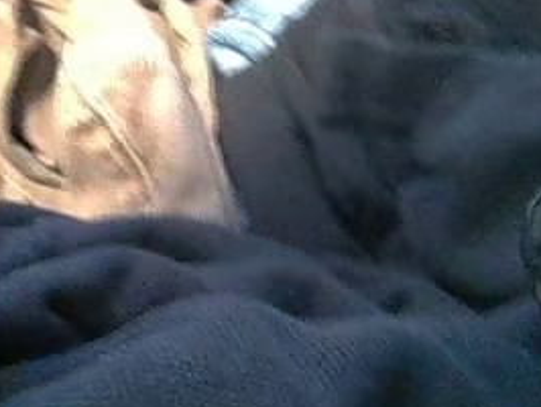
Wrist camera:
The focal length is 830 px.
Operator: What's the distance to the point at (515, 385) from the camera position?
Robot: Roughly 9.4 cm
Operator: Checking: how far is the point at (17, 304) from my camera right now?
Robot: Roughly 10.8 cm
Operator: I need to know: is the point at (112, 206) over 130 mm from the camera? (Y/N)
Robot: Y
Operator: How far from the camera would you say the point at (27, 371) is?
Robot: Roughly 9.4 cm
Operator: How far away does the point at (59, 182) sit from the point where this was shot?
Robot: Roughly 20.3 cm
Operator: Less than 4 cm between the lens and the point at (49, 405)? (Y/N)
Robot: N
